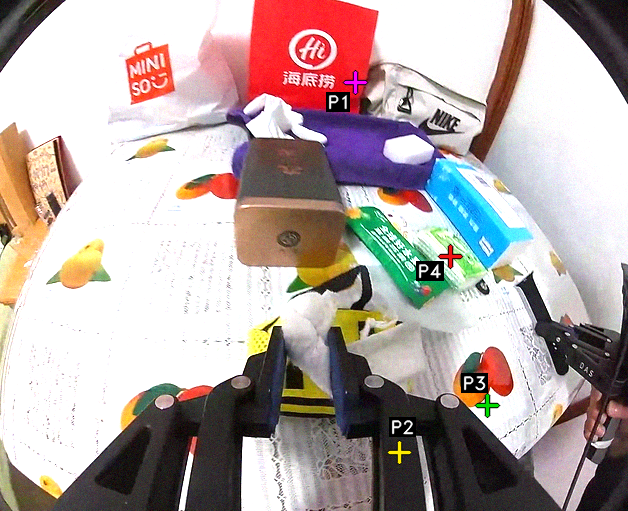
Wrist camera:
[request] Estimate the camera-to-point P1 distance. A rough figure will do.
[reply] ~0.41 m
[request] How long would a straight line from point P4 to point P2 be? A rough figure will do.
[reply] ~0.20 m
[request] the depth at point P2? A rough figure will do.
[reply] ~0.04 m
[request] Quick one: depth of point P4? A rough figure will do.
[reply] ~0.21 m
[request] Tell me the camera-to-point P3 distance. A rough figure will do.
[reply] ~0.15 m
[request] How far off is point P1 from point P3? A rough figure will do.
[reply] ~0.54 m
